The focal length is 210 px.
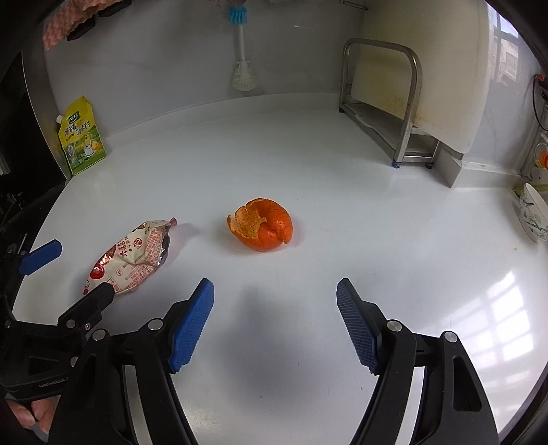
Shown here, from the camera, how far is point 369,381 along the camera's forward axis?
0.350ft

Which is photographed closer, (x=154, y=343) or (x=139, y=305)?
(x=154, y=343)

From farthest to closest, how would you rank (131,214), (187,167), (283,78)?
(283,78) > (187,167) > (131,214)

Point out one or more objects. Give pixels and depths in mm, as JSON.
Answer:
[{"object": "white worktop", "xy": [342, 178], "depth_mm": 233}]

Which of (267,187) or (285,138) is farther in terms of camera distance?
(285,138)

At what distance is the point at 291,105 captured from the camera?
0.37 m

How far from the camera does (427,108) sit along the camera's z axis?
15.8 centimetres

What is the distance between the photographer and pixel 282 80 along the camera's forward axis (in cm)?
32.9

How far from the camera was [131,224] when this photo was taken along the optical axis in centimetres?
20.7

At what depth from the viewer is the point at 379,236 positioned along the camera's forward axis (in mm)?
180

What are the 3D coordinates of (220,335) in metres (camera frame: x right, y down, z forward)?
(-0.039, 0.072, 0.134)

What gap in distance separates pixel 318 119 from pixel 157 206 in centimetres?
31.2

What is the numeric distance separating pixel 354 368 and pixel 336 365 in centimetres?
1.4

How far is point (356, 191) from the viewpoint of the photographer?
21.9 cm

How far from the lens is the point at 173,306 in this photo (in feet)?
0.28

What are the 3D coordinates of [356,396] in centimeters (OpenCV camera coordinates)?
(5.4, 10.8, 10.1)

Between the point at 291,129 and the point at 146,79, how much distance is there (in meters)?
0.32

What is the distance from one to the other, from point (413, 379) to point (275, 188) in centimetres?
22.4
